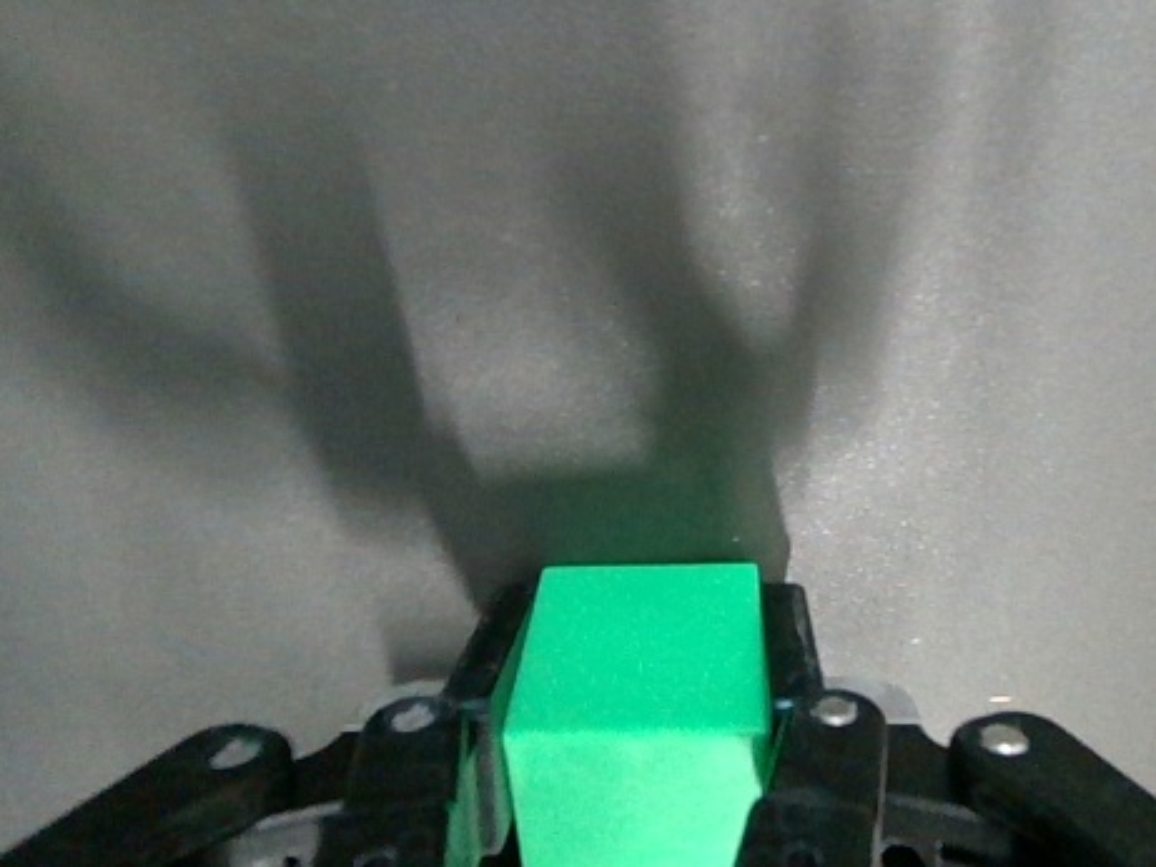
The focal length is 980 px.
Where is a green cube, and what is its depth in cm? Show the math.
Location: (640, 707)
Opposite edges: (505, 735), (768, 735)
Apparent size = 768 - 505 = 263 px
Actual size ≈ 3.3 cm
Distance from the camera = focal length · actual size / apparent size = 980 · 3.3 / 263 = 12.3 cm
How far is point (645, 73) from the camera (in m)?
0.119
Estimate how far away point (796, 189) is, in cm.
12.8
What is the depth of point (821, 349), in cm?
14.0
